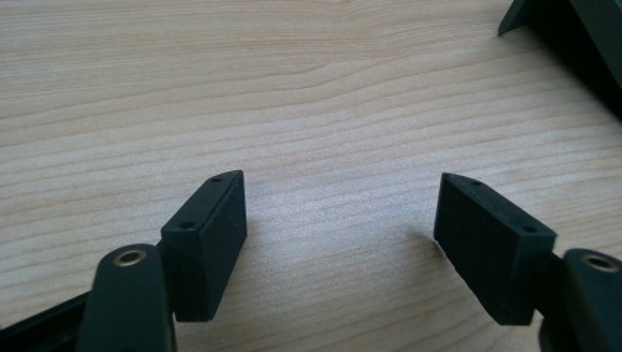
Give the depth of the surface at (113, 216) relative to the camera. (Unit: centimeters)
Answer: 11.1 centimeters
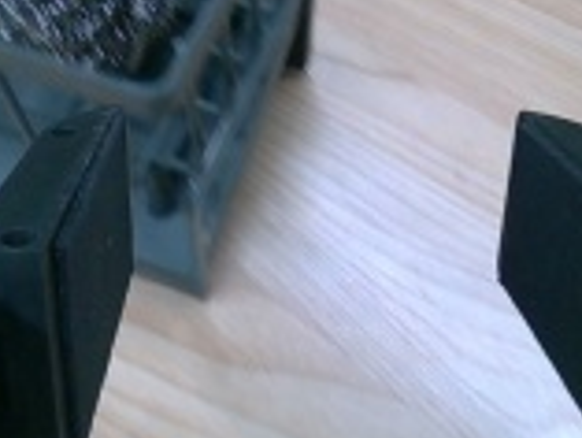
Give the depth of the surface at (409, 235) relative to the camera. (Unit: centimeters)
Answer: 25.8 centimeters
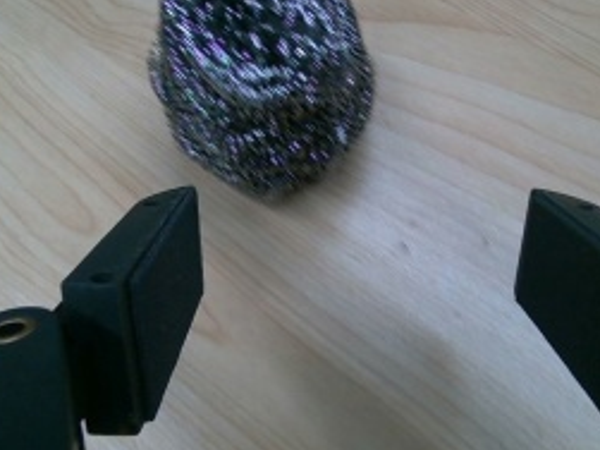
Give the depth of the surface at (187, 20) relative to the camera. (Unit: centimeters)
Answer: 12.2 centimeters
